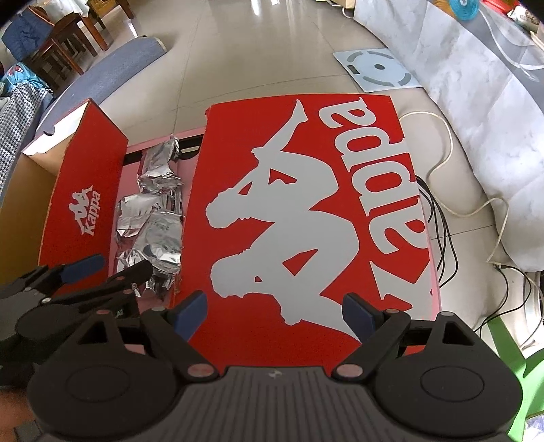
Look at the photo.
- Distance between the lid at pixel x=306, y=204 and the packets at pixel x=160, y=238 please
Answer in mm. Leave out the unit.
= 150
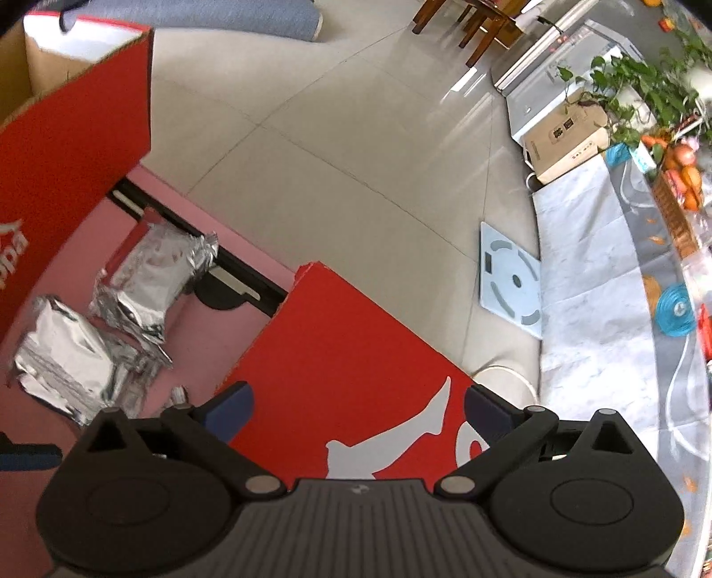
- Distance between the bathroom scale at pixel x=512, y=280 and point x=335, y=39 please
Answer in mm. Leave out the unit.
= 1048
